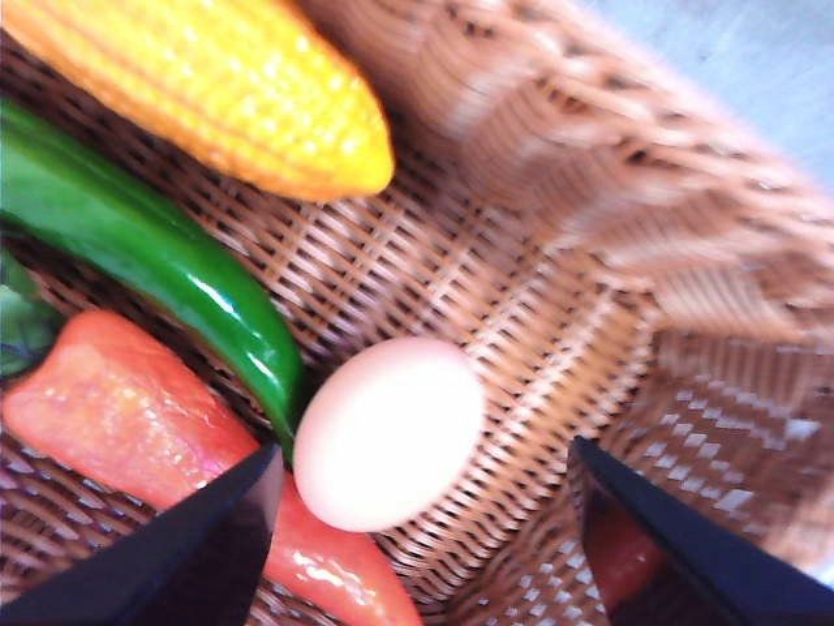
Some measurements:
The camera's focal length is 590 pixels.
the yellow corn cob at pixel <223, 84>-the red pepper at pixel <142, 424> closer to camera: the yellow corn cob
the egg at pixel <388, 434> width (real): 5.8 centimeters
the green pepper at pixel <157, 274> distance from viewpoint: 15.3 centimeters
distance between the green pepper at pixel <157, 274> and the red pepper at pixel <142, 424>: 4.0 centimeters
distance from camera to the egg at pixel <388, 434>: 14.9 centimeters
